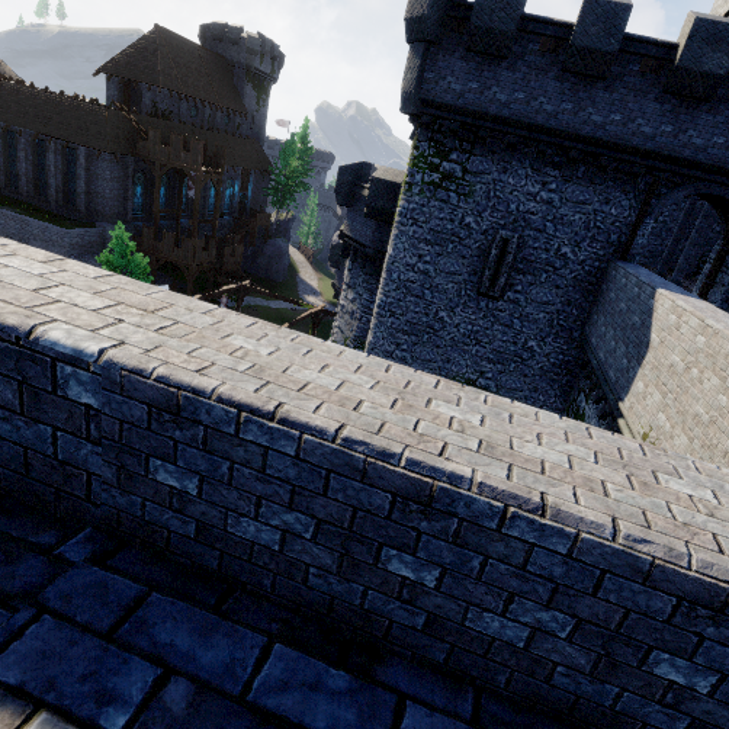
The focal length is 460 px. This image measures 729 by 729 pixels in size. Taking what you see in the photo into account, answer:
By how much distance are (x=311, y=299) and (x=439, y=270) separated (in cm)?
4515

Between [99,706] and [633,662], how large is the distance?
207cm

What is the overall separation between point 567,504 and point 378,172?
20.5m

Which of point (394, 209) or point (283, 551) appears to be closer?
point (283, 551)

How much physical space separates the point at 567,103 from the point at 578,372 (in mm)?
9047

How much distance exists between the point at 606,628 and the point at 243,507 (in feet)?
5.29

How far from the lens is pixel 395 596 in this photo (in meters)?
2.10

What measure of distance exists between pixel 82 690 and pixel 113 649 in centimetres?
17

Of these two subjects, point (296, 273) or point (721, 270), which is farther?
point (296, 273)

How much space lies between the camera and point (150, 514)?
2.40 metres

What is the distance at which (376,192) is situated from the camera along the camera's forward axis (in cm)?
2006

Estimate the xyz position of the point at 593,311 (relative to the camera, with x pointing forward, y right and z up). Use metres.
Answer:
(15.14, 7.78, 1.81)

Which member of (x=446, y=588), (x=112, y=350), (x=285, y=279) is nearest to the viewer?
(x=446, y=588)

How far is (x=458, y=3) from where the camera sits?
1376cm

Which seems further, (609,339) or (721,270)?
(721,270)

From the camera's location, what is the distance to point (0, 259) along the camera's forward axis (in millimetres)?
2964

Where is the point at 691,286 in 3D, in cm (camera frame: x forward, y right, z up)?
(2348, 1757, 418)

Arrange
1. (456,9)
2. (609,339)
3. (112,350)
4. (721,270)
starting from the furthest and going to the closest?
1. (721,270)
2. (456,9)
3. (609,339)
4. (112,350)

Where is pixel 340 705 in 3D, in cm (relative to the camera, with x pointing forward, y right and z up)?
(198, -9, -140)

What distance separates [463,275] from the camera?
1685 centimetres

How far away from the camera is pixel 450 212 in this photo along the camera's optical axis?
16276 mm

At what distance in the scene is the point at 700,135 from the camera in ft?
42.2

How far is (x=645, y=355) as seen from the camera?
371 inches
